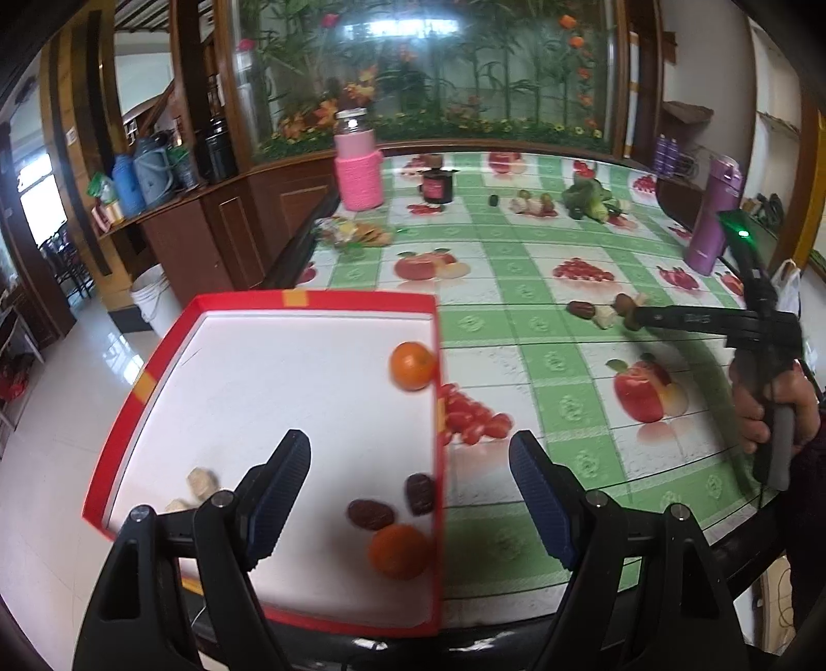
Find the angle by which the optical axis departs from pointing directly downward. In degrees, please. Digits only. 47
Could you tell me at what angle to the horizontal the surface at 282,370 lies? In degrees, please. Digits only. 4
